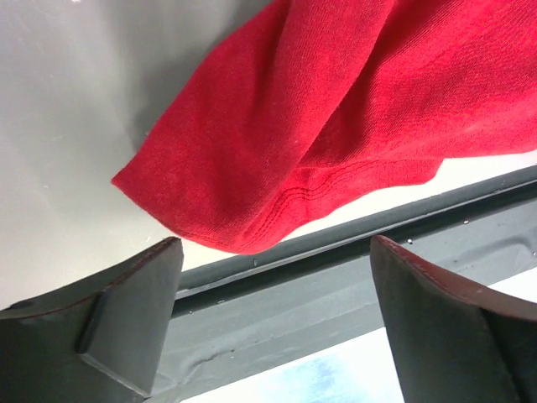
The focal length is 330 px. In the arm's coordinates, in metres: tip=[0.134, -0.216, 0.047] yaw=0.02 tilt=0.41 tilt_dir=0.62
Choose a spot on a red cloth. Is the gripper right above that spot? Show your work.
Red cloth: at (332, 101)
Going straight down, the gripper lands at: (259, 214)
Gap right in the image ≈ 0.023 m
Gap up in the image ≈ 0.063 m
Image right, in the arm's axes = (cos(yaw), sin(yaw)) = (cos(0.02), sin(0.02)) = (1.000, 0.020)
Image up, in the arm's axes = (-sin(yaw), cos(yaw)) = (-0.020, 1.000)
Move = gap right · image right + gap up · image up = 0.023 · (1.000, 0.020) + 0.063 · (-0.020, 1.000) = (0.022, 0.063) m
Target = tip + move = (0.134, -0.216) + (0.022, 0.063) = (0.156, -0.153) m
Length of the move = √(0.022² + 0.063²) = 0.067 m
Lined up (within 0.02 m)? 0.067 ≥ 0.02, so no
